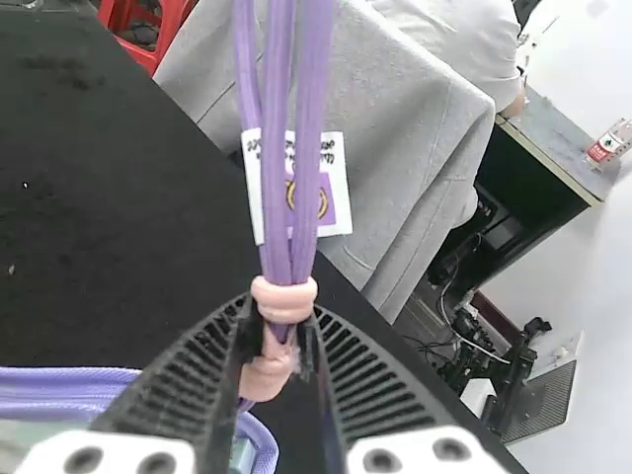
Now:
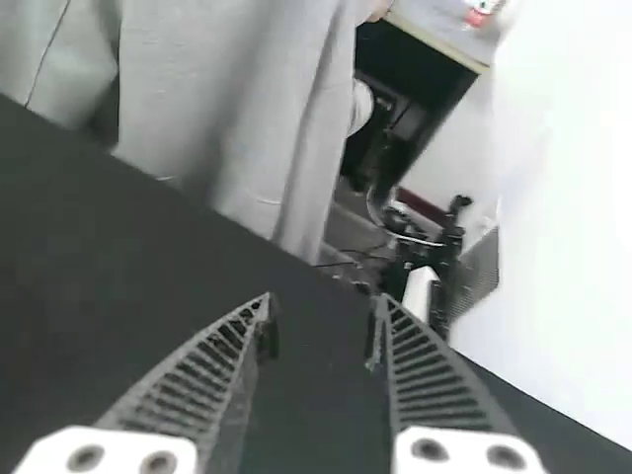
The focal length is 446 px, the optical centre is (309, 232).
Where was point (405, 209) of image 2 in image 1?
[477, 316]
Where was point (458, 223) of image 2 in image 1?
[532, 346]
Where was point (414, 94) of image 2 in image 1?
[515, 207]
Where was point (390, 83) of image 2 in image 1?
[493, 191]
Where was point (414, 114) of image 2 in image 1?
[511, 226]
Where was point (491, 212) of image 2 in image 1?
[570, 345]
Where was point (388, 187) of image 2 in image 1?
[466, 289]
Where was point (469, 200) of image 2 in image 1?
[548, 326]
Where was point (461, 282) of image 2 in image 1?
[523, 407]
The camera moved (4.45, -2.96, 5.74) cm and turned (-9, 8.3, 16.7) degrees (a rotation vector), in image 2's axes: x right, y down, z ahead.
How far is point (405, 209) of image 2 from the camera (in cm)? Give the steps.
In image 1: (477, 316)
Lens distortion: small
With the camera's turn undone = (477, 316) rotated by (9, -8.3, -16.7) degrees = (412, 204)
Shift in x = 412 - 405 = 7 px, too small to triangulate
Estimated depth: about 184.2 cm
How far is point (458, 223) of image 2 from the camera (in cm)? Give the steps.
In image 1: (532, 346)
Lens distortion: small
With the camera's turn undone = (532, 346) rotated by (9, -8.3, -16.7) degrees = (465, 216)
Shift in x = 465 - 458 = 7 px, too small to triangulate
Estimated depth: about 173.7 cm
